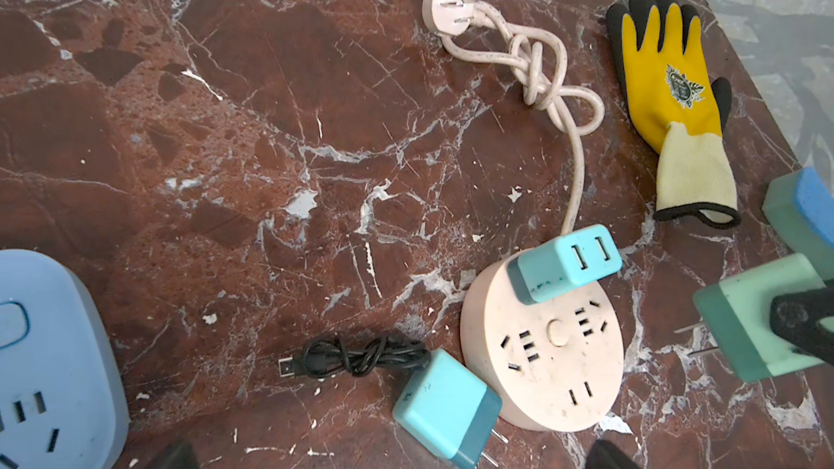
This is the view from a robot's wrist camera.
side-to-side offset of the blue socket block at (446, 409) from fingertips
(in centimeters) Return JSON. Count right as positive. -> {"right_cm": 2.9}
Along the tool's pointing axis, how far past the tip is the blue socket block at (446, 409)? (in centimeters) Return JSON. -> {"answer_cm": 9.1}
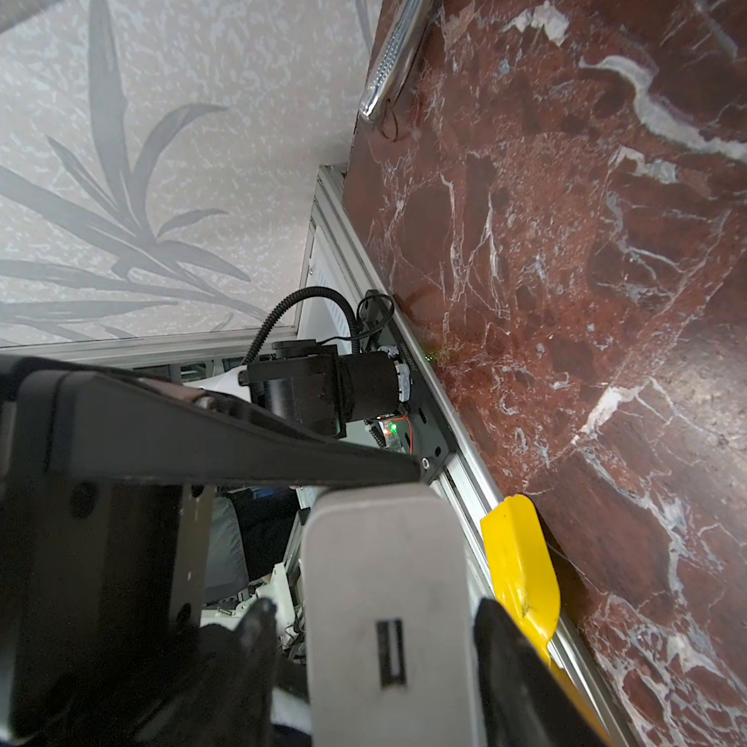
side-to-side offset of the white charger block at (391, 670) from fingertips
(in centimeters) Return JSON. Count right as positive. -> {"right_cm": 0.3}
